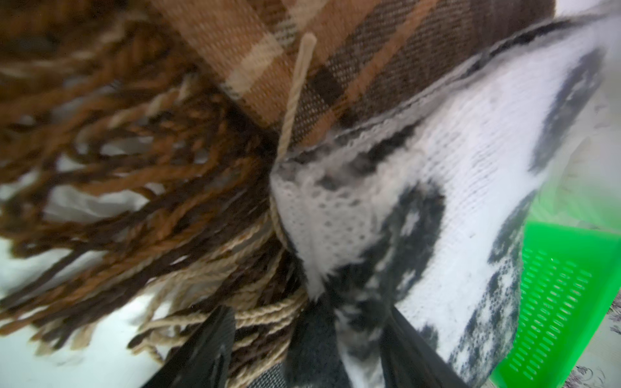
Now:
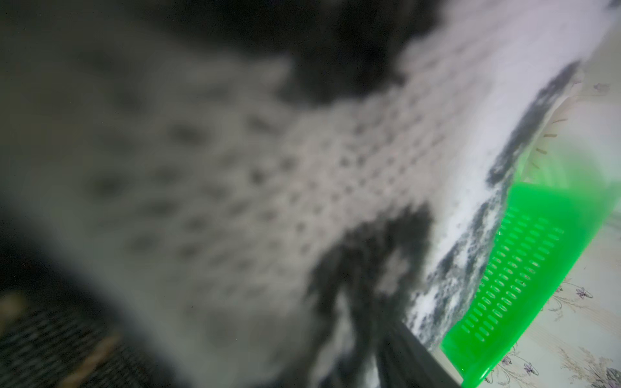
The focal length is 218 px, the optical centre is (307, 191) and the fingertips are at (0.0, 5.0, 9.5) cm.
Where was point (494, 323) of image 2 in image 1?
[539, 362]
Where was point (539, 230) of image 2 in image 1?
[570, 273]
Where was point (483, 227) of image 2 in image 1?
[500, 287]
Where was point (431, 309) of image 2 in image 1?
[466, 358]
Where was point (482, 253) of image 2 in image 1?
[507, 304]
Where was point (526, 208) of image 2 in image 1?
[553, 251]
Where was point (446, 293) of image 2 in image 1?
[477, 344]
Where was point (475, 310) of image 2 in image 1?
[520, 349]
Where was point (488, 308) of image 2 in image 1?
[532, 348]
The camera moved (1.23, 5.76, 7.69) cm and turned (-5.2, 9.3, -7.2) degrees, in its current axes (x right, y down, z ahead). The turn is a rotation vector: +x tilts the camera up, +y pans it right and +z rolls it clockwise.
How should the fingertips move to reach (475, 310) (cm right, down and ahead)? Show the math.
Match in image 1: (520, 349)
Lens distortion: small, but non-square pixels can throw off triangulation
Estimated depth: about 22.7 cm
Right of the camera: about 17.6 cm
Down from the camera: about 11.7 cm
From the fingertips = (right, down, depth) - fingertips = (17.6, 11.7, 22.7) - (0.0, 5.0, 9.5) = (17.6, 6.7, 13.2) cm
Would closing now pinch that exact spot? no
